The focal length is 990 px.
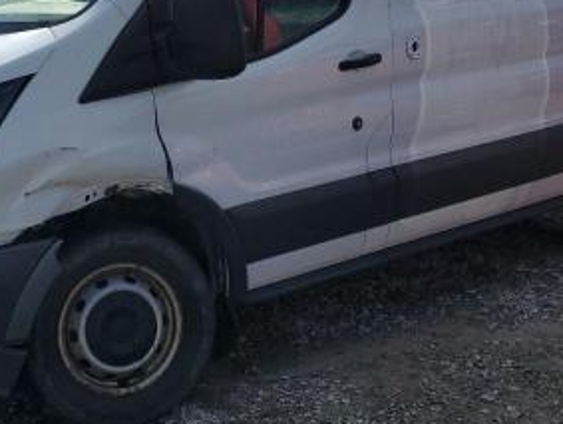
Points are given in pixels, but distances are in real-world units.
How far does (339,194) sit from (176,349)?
0.95 meters

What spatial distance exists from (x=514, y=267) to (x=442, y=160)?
1.35 meters

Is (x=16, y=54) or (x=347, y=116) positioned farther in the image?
(x=347, y=116)

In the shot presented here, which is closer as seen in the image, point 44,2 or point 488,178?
point 44,2

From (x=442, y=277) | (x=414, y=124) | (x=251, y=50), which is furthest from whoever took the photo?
(x=442, y=277)

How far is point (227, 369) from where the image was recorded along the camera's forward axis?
419cm

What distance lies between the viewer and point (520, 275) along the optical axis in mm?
5490

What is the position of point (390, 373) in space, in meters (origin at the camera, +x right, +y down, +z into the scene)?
(0.44, 0.65, 4.21)

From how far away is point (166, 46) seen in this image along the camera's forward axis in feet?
11.0

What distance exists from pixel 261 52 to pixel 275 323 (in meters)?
1.50

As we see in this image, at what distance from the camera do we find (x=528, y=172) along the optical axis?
5.05 meters

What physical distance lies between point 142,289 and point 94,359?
0.96 feet

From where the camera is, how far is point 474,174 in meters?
4.69

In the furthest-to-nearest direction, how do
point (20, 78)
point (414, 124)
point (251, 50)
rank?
point (414, 124), point (251, 50), point (20, 78)

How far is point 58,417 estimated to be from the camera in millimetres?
3495

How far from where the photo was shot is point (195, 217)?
11.8 feet

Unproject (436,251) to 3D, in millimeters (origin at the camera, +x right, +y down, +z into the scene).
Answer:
(873, 218, 5805)

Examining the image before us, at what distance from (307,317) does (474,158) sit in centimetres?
108

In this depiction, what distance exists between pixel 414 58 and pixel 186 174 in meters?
1.27

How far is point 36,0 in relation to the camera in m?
3.50

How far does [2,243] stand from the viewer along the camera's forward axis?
3.18m

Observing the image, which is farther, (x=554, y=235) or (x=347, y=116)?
(x=554, y=235)

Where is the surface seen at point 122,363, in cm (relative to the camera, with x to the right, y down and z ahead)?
(-57, 54, 353)
